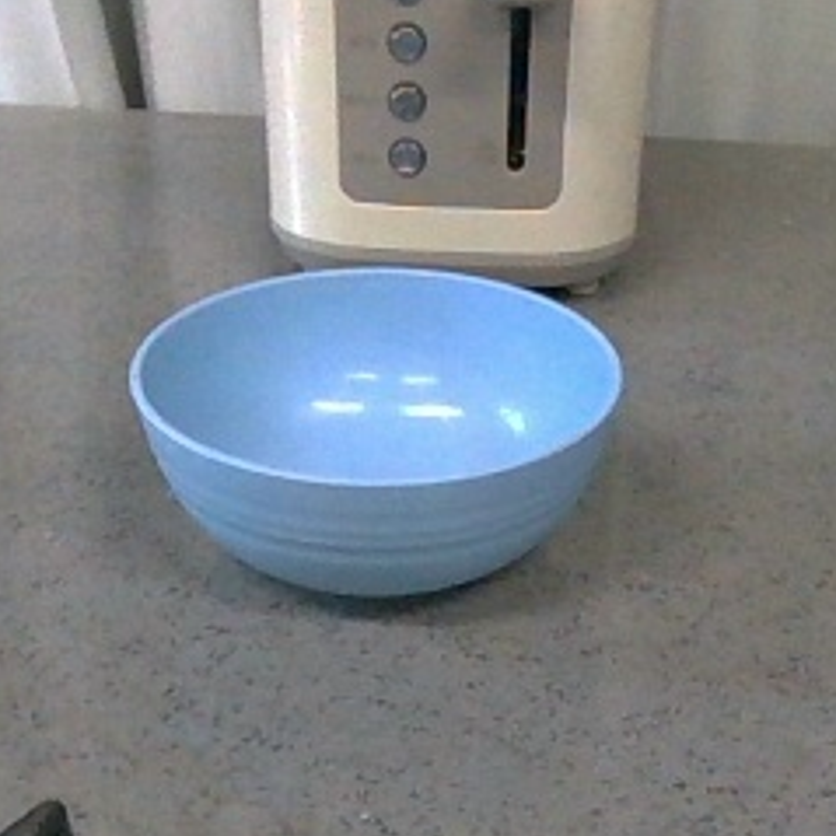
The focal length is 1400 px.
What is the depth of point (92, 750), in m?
0.33
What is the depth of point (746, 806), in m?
0.32
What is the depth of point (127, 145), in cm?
73.7
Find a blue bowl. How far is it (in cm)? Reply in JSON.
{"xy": [369, 428], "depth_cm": 43.8}
